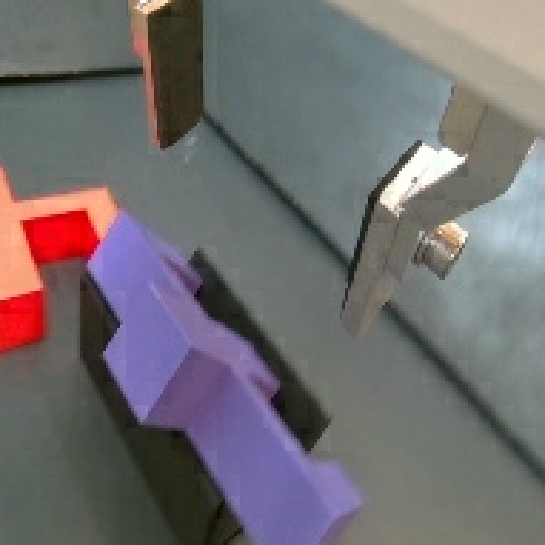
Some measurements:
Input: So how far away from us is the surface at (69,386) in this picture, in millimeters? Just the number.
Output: 244
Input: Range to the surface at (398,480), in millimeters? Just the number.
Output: 279
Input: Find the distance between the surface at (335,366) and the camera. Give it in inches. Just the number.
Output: 12.7
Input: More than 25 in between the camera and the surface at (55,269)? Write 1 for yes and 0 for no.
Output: 0
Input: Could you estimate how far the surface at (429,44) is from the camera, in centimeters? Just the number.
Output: 7.0
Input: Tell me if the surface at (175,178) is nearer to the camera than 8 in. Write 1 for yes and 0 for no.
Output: 0
